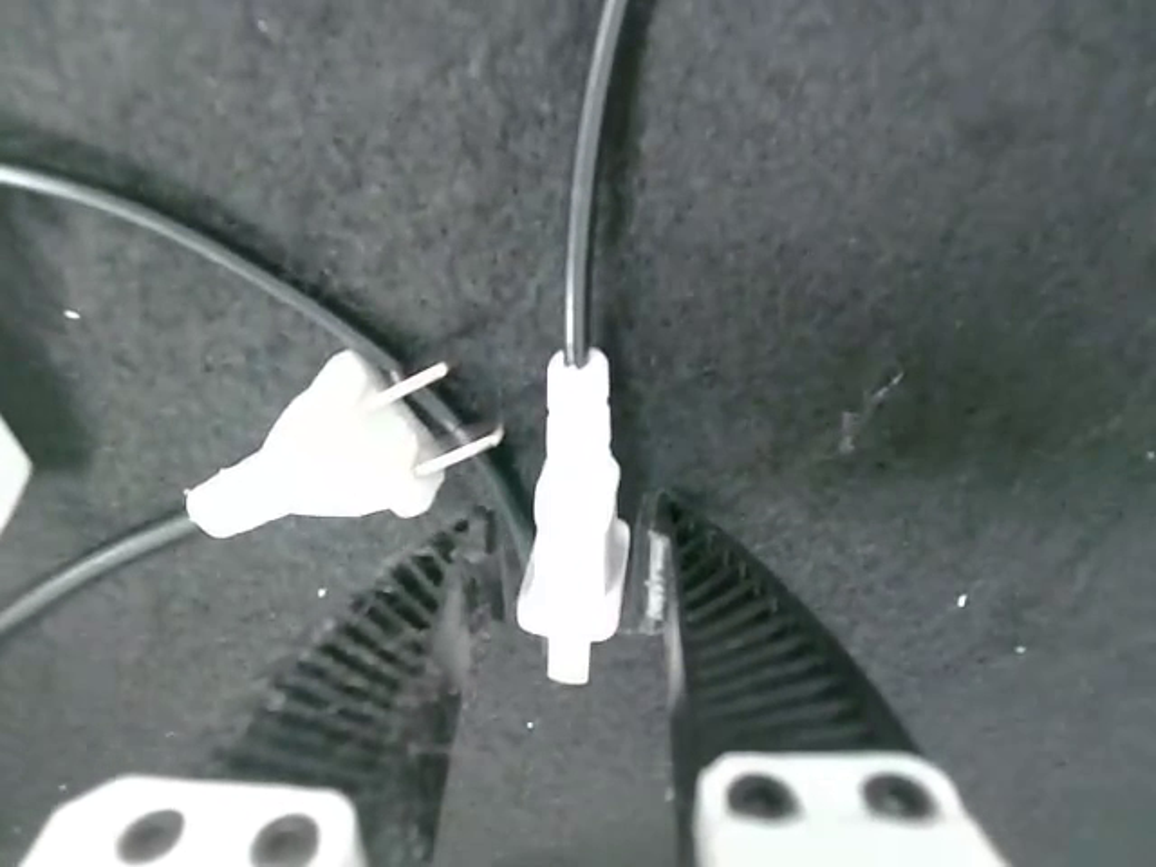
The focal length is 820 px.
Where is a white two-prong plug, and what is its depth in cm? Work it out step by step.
Pixel: (347, 452)
Edges: (287, 409), (382, 510)
Apparent size = √((382 − 287)² + (510 − 409)²) = 139 px
Physical size ≈ 2.0 cm
Distance from the camera = focal length × physical size / apparent size = 820 × 2.0 / 139 = 11.8 cm
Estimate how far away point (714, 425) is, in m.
0.122
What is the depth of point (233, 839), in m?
0.073
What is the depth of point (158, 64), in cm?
10.0
